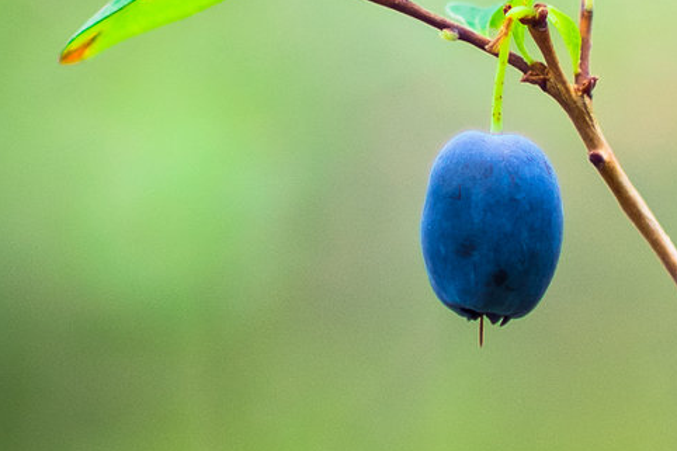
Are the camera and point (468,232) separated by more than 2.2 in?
yes
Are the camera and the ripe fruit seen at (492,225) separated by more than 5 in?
no
